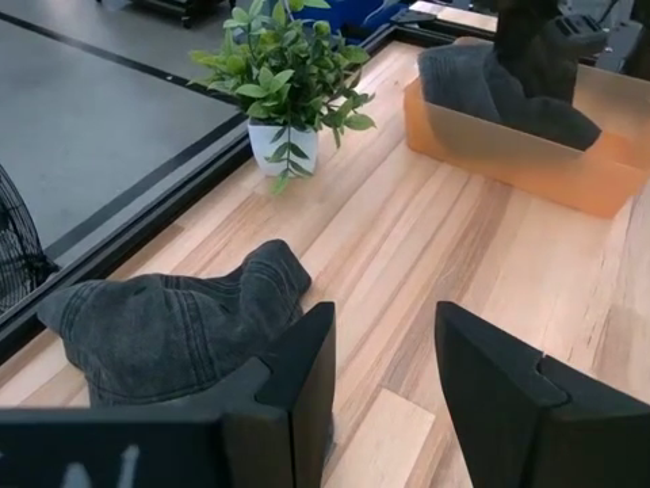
(1) Is the surface at <26, 193> nearer to the camera than the surface at <320, 258>, or the other way round?
Solution: surface at <320, 258>
(2) Depth reading at the surface at <382, 254>? I need it in centimeters. Number only.
Solution: 40.1
(3) Depth to the surface at <126, 205>, please. I need it in centimeters. Number only.
Solution: 174.5
(4) Estimate the camera's range to the surface at <225, 296>. I need it in centimeters. Number only.
Solution: 36.0
(5) Estimate how far the surface at <126, 205> lies from the surface at <382, 254> in the physical scene. I need it in centimeters. Number only.
Solution: 158.4
(6) The surface at <635, 244> or the surface at <159, 42>, which one's closer?
Solution: surface at <635, 244>
